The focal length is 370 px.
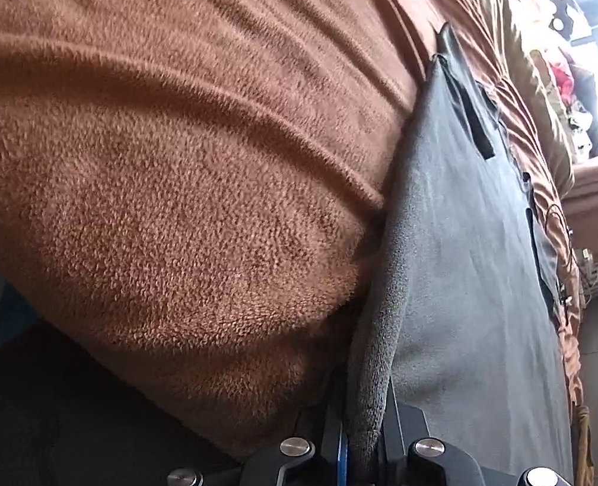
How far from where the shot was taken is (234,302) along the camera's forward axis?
0.341 feet

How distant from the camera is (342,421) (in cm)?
8.8

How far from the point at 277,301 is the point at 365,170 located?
95 mm

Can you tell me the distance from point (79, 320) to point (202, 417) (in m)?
0.046

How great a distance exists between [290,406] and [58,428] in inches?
2.85

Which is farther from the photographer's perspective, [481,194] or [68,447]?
[481,194]

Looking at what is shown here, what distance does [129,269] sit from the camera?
0.085 m

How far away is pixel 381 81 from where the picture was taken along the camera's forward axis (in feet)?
0.746

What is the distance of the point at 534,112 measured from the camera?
102.7 centimetres

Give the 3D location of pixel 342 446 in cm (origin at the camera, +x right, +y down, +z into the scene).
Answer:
(0.9, 4.9, 7.8)

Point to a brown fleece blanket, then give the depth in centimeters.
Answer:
(148, 118), 9.7 centimeters

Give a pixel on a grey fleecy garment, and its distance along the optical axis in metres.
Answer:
(462, 237), 0.232 metres

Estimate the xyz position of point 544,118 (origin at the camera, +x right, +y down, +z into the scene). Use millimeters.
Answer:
(842, -471, 1030)

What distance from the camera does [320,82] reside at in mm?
173

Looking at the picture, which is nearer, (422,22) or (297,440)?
(297,440)

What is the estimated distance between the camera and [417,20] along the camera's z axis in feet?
1.334

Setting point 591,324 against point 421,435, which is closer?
point 421,435

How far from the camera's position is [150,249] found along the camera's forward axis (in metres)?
0.091

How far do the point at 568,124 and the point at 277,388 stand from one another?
1992 mm
